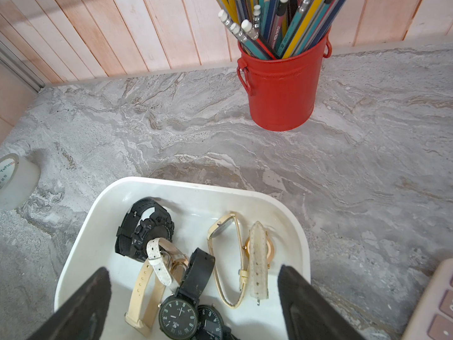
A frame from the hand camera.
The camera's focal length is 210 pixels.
**Question:** Quick check: fingertips to the pink calculator, along the approach axis, how far (centimeters)?
**Answer:** 4.0

**Question:** Is the black watch at (134, 234) located at the right of the gripper, in this picture?
**Answer:** No

**Question:** gripper to the pink calculator: go left or go right?
**Answer:** right

**Question:** What forward advance puts the fingertips level with the black watch at (134, 234) (centimeters)?
**Answer:** 12.1

**Question:** in my own camera frame should I move up or down so I'm pointing straight at the pink calculator
**Answer:** down

